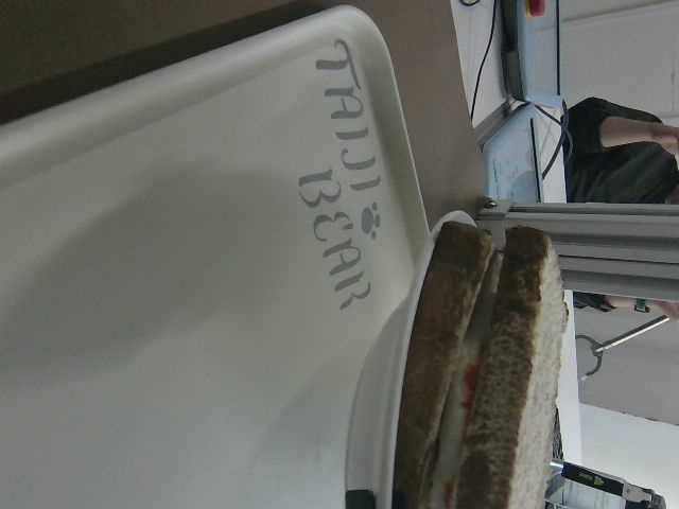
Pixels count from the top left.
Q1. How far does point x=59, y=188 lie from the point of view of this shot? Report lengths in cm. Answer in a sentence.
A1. From where the picture was taken, point x=59, y=188 is about 14.6 cm away.

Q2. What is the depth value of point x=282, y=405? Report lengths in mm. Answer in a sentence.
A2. In this image, the depth of point x=282, y=405 is roughly 229 mm.

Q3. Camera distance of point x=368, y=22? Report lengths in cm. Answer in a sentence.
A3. From where the picture was taken, point x=368, y=22 is about 24.5 cm away.

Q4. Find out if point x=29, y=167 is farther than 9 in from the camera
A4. no

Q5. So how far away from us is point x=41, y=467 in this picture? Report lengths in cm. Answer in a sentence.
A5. Seen from the camera, point x=41, y=467 lies at a depth of 14.6 cm.

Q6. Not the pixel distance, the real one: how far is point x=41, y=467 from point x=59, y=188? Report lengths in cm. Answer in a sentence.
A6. In the real scene, point x=41, y=467 and point x=59, y=188 are separated by 8.3 cm, point to point.

